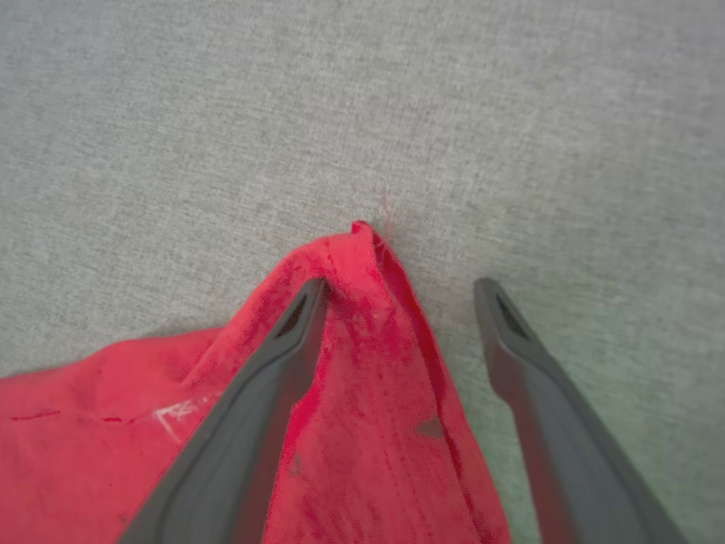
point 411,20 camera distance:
12.5cm
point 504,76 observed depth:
11.4cm
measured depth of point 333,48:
13.0cm
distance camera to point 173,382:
11.2cm
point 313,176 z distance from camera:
12.4cm
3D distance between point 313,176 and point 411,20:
6.5cm
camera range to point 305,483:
10.8cm
